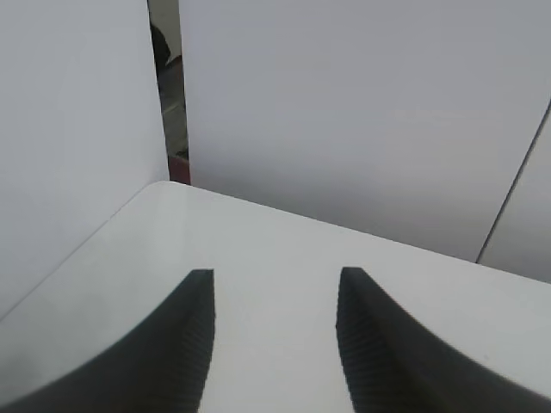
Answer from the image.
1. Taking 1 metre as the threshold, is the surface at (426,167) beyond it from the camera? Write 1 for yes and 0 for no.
0
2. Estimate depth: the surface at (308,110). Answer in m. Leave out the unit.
0.524
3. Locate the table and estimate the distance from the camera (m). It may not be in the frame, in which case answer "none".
(284,249), 0.466 metres
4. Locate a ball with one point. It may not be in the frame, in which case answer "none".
none
